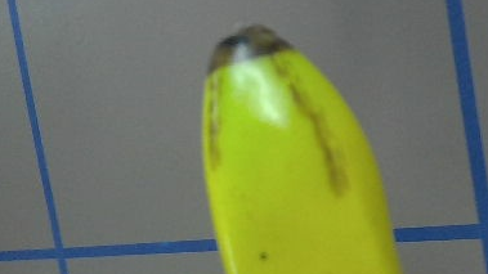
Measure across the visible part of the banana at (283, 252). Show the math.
Real size ≈ 3.4 cm
Edges: (225, 265), (391, 230)
Apparent size = sqrt((391 - 225)^2 + (265 - 230)^2) = 170 px
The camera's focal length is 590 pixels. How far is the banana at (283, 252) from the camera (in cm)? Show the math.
Depth = focal length * real size / apparent size = 590 * 3.4 / 170 = 11.8 cm
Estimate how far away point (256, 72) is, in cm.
11.0
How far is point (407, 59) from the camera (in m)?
0.40
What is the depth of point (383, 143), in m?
0.42
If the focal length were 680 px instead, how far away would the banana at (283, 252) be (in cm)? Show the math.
Depth = focal length * real size / apparent size = 680 * 3.4 / 170 = 13.6 cm
